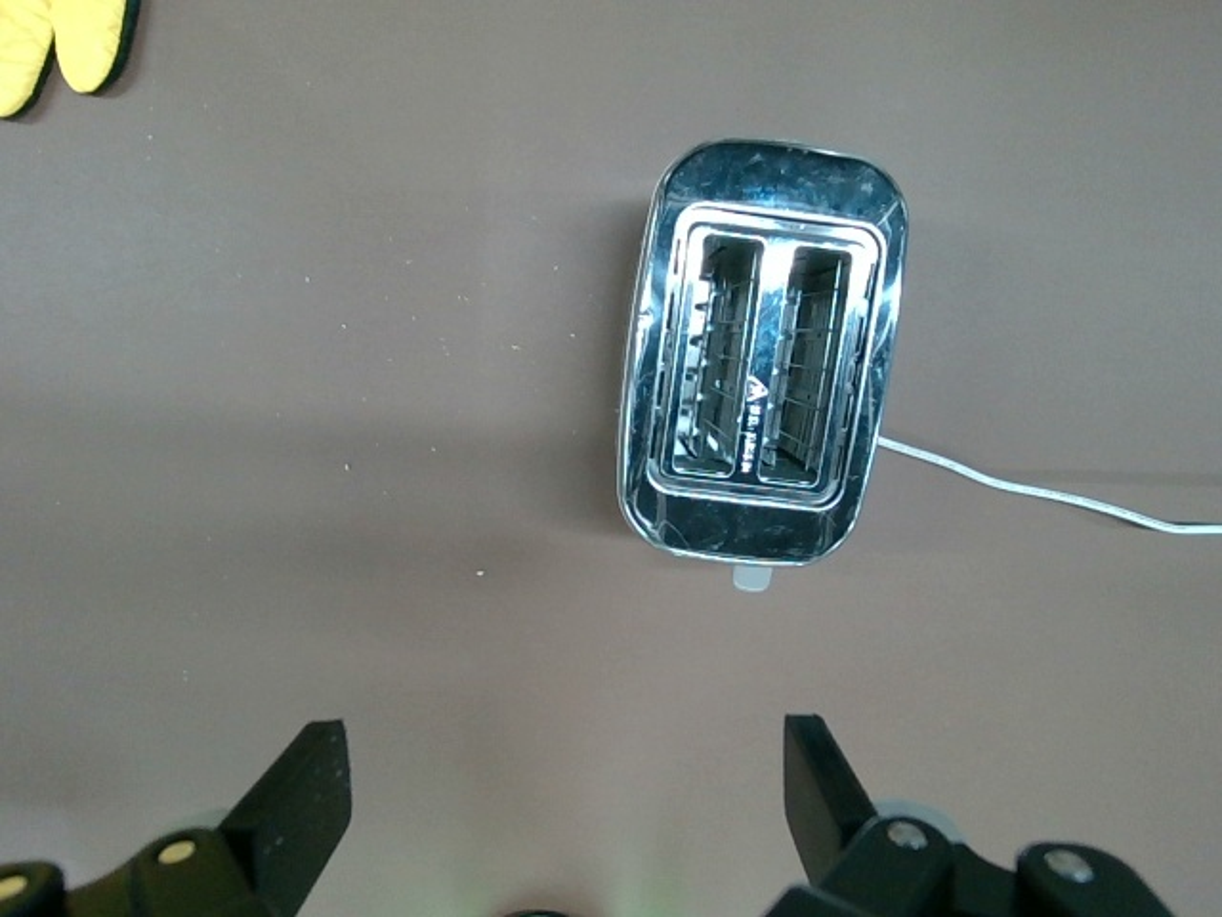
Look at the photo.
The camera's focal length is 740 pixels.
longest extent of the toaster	244 millimeters.
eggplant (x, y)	Not visible.
